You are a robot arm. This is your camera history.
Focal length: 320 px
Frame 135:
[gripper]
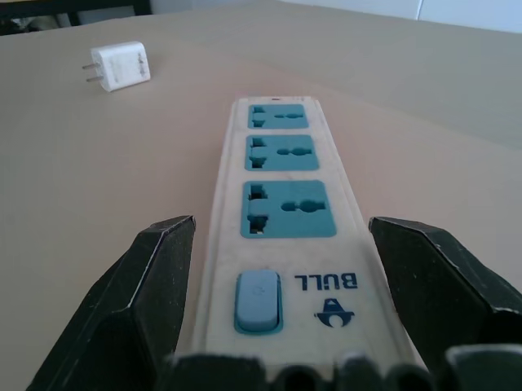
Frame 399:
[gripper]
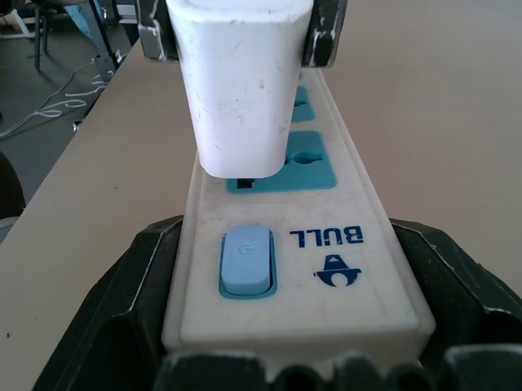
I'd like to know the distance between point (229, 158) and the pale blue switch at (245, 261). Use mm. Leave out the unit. 28
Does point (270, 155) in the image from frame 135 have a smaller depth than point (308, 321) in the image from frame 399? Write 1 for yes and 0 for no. 0
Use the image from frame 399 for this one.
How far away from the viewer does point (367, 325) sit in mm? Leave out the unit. 67
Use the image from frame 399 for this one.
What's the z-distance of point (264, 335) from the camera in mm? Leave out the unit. 66
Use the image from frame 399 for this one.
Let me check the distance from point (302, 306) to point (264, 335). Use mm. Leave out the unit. 11
